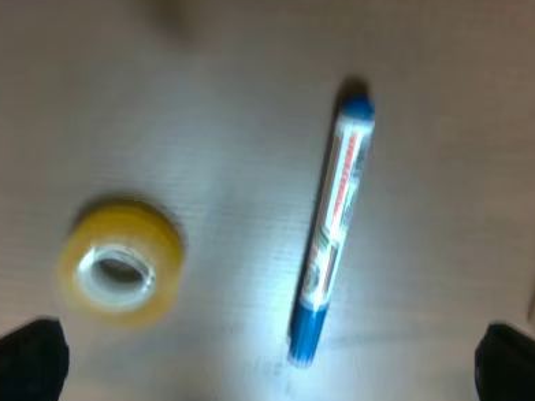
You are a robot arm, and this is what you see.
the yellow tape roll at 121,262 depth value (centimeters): 21.2
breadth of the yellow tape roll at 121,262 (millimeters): 54
